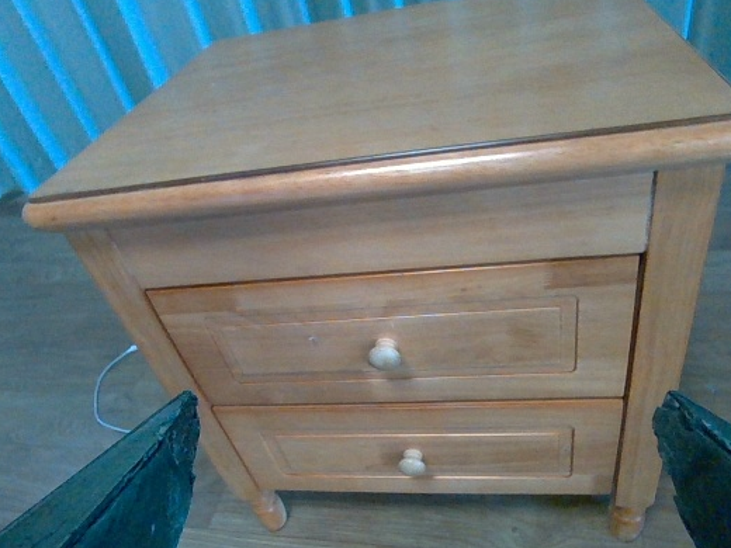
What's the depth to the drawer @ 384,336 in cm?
roughly 44.7 centimetres

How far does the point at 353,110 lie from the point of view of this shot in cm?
roughly 41.9 centimetres

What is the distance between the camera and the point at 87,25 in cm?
roughly 134.1 centimetres

